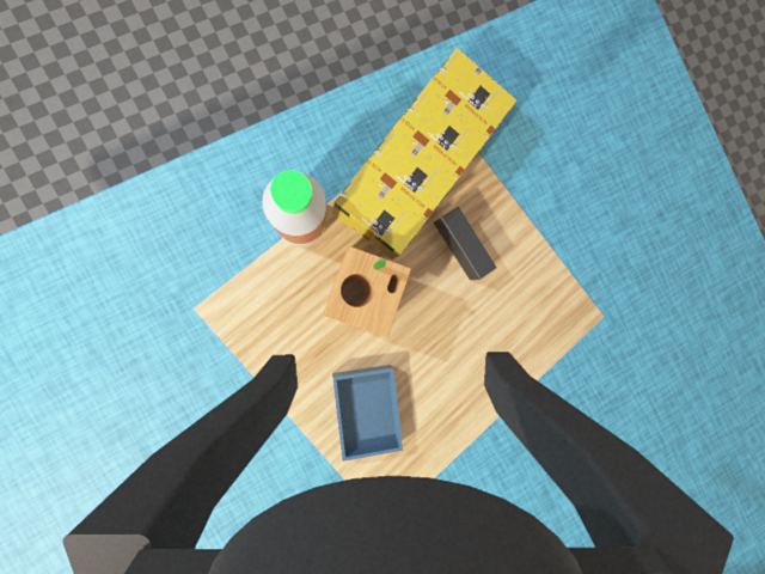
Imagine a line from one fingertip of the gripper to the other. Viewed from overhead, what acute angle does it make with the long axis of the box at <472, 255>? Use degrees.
57°.
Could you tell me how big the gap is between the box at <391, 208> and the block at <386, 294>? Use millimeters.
12 mm.
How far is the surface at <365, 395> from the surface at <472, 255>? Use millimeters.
187 mm.
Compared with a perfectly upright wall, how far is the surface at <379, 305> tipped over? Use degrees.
90°.
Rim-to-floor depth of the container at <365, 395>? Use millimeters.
17 mm.
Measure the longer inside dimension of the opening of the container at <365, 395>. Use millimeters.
79 mm.
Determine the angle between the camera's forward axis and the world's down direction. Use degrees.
9°.
